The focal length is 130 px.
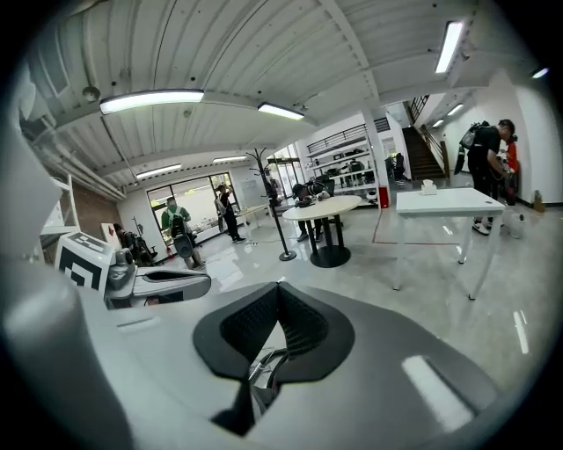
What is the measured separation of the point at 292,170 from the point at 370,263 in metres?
5.052

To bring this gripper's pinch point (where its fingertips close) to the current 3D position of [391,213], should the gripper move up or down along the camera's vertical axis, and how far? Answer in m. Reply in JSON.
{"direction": "up", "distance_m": 0.233}

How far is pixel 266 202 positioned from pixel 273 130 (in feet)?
10.263

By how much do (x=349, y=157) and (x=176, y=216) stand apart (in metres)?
3.795

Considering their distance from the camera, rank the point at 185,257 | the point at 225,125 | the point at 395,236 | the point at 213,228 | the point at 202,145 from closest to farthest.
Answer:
the point at 395,236 → the point at 185,257 → the point at 225,125 → the point at 202,145 → the point at 213,228

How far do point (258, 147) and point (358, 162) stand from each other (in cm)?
309.2

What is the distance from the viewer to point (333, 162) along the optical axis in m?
3.004

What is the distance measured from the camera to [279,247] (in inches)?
94.74

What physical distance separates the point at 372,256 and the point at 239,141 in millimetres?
4121

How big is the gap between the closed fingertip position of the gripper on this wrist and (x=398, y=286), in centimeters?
129.1

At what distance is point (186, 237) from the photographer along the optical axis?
208.1cm

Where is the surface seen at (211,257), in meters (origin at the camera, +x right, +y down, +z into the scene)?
(-1.623, 0.830, 2.875)

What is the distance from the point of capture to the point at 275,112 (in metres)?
1.898

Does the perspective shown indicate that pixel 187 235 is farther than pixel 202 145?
No

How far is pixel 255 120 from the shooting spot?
2.571m

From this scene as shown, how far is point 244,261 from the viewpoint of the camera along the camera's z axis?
7.311 ft

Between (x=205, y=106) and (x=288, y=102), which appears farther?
(x=288, y=102)

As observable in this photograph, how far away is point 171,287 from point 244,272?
192.7 centimetres

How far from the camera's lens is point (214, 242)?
162.59 inches

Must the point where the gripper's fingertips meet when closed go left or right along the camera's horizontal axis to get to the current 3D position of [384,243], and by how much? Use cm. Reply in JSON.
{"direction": "right", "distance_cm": 138.3}

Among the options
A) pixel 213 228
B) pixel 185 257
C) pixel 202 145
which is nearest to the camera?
pixel 185 257

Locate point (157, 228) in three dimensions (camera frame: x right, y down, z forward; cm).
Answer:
(-413.5, 20.6, 350.6)

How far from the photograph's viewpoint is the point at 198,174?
4443mm

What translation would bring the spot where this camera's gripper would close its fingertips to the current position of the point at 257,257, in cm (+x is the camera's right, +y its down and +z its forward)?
(-40.1, 56.7, 217.1)

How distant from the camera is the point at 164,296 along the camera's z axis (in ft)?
0.320

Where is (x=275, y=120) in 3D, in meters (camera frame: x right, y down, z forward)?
(-0.114, -2.486, 2.799)

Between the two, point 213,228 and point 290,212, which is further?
point 213,228
